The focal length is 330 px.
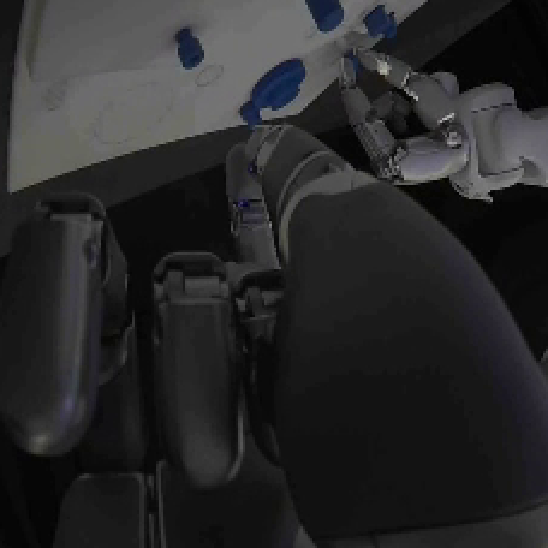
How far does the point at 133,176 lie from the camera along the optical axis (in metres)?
0.308

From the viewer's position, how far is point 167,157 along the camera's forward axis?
0.321 meters

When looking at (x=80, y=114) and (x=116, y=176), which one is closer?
(x=80, y=114)

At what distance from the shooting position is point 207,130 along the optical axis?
314mm

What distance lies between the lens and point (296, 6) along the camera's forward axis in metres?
0.184

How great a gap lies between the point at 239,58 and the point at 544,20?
4.691 ft

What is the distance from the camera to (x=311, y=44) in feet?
0.852

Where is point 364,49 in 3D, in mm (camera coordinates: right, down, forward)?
(94, -194, 304)

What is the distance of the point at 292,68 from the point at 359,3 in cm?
7.8

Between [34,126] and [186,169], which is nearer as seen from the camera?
[34,126]

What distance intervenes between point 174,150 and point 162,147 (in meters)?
0.023

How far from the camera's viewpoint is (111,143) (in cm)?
22.4

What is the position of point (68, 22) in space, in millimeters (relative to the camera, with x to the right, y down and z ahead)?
(-84, -75, 98)

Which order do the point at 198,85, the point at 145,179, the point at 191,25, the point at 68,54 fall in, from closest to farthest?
the point at 68,54 < the point at 191,25 < the point at 198,85 < the point at 145,179

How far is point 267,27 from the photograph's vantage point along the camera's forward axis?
0.193 meters

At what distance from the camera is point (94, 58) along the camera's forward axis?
0.124 meters

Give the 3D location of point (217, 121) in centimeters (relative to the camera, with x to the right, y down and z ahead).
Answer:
(-5.9, -12.1, 30.9)

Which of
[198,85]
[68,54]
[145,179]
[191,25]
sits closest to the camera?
[68,54]

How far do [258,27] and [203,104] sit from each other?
3.47 inches

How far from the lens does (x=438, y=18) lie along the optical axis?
37.2 cm

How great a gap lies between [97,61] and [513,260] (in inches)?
50.98

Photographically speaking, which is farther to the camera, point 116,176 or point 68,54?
point 116,176

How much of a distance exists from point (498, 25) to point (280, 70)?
1.190 meters
